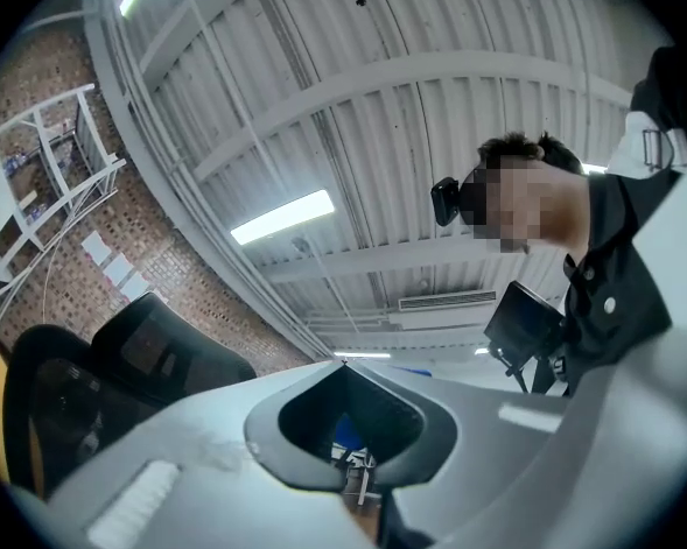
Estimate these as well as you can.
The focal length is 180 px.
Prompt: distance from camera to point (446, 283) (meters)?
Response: roughly 2.3 m

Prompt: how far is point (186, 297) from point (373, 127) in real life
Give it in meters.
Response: roughly 2.7 m

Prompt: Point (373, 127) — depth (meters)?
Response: roughly 1.2 m

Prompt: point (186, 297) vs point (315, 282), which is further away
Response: point (315, 282)

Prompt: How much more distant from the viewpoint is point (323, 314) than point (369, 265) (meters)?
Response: roughly 1.2 m

